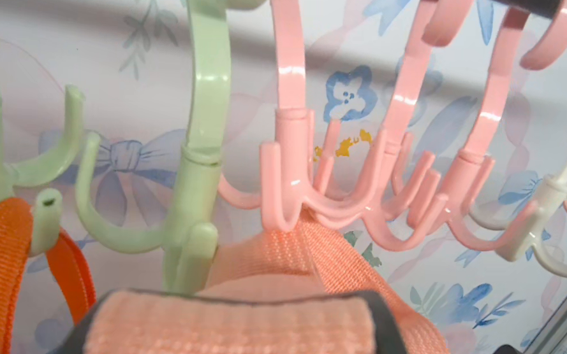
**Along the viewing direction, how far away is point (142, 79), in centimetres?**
36.4cm

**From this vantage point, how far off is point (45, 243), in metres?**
0.144m

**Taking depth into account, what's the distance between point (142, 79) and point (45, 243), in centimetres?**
24.2cm

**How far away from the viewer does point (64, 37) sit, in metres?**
0.330m

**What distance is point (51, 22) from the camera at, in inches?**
12.7in

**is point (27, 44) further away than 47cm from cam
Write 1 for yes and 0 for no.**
0

